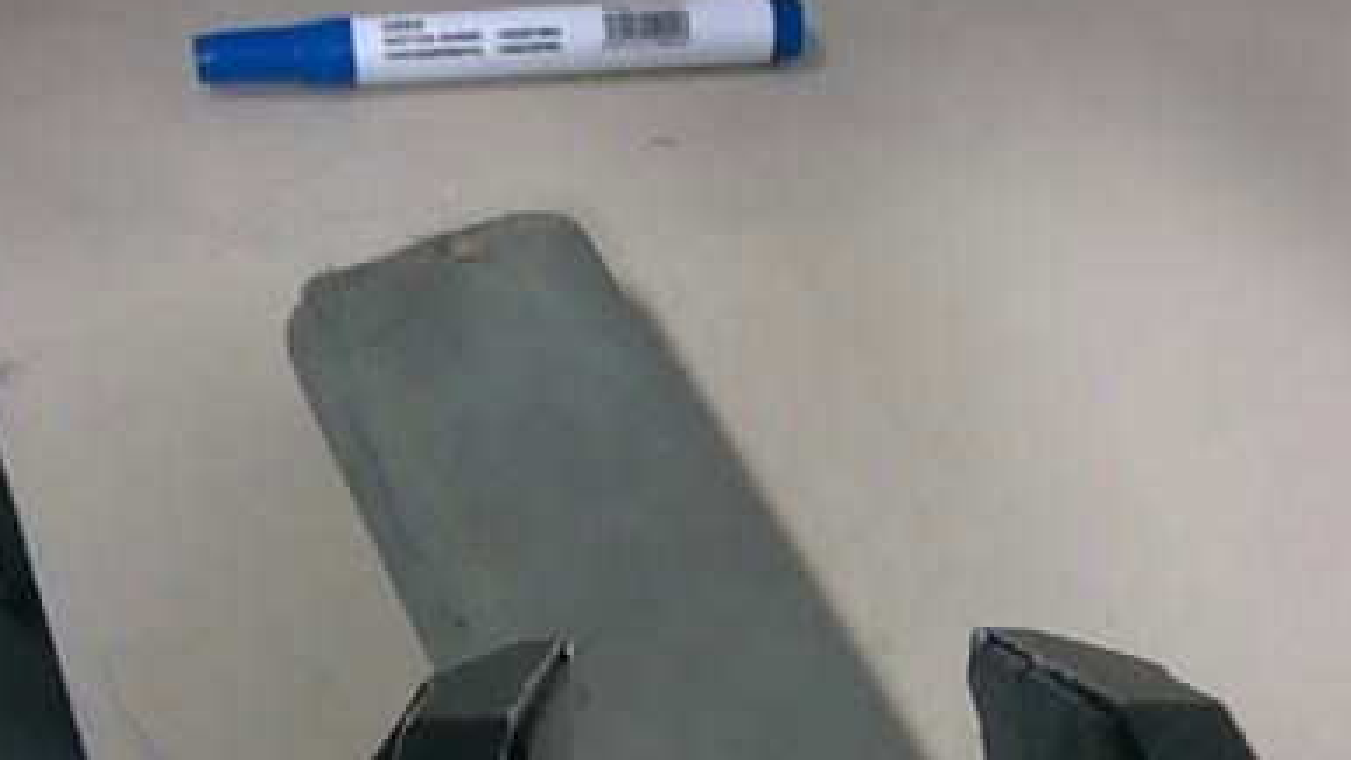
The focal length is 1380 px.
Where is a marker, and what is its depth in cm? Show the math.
Location: (726, 26)
Edge pixels: (194, 58), (802, 27)
Apparent size = sqrt((802 - 194)^2 + (58 - 27)^2) = 609 px
True size ≈ 12.2 cm
Distance = focal length * true size / apparent size = 1380 * 12.2 / 609 = 27.6 cm
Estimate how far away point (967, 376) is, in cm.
26.2
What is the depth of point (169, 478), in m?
0.23
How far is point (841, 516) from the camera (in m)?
0.24
